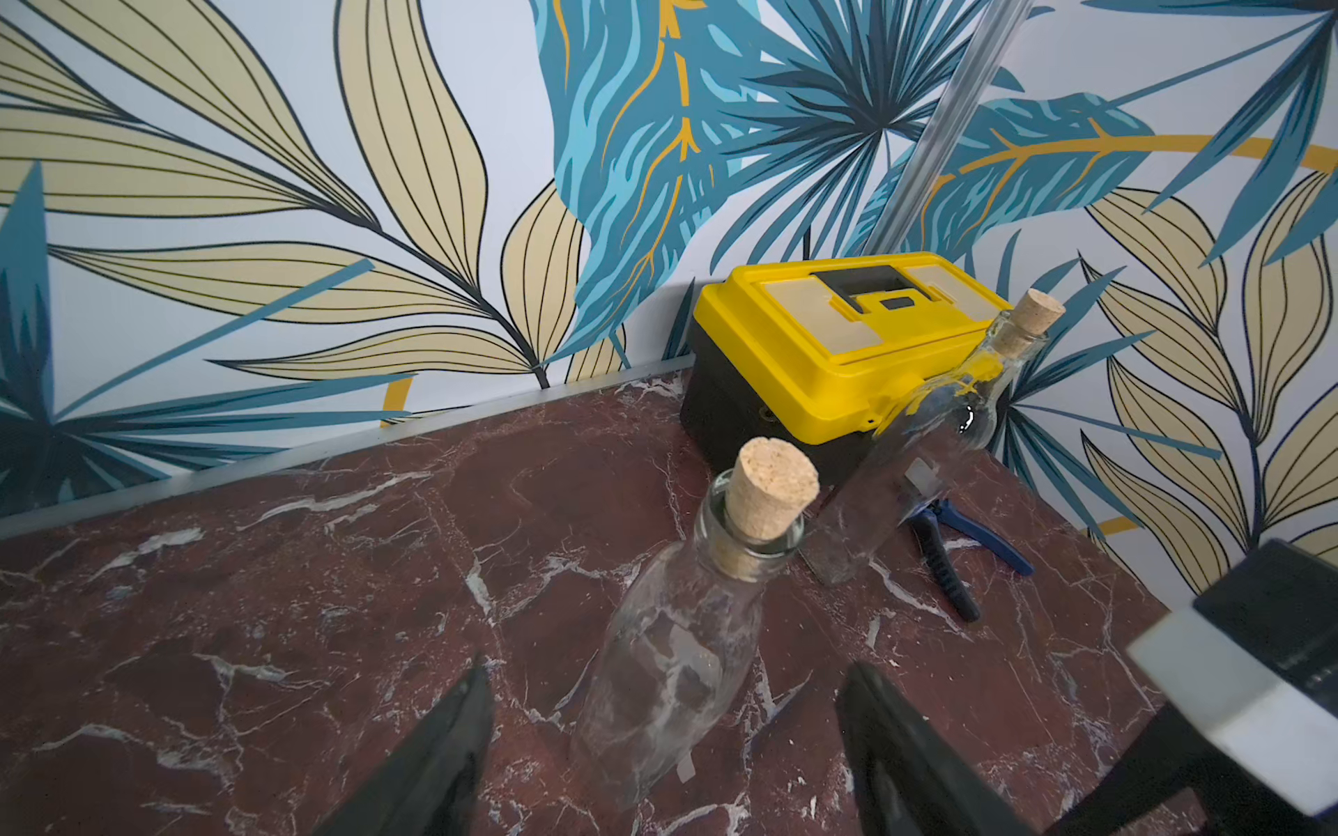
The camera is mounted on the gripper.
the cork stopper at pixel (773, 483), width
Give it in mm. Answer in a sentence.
The span of the cork stopper at pixel (773, 483) from edge to edge is 27 mm.

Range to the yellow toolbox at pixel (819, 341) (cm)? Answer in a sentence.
Looking through the camera, the yellow toolbox at pixel (819, 341) is about 37.3 cm away.

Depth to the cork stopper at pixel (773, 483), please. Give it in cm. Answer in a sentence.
From the lens, the cork stopper at pixel (773, 483) is about 12.3 cm away.

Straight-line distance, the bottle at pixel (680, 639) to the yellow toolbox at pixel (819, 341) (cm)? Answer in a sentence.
The yellow toolbox at pixel (819, 341) lies at a distance from the bottle at pixel (680, 639) of about 27.1 cm.

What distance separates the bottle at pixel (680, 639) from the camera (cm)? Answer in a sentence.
Relative to the camera, the bottle at pixel (680, 639) sits at a depth of 16.6 cm.

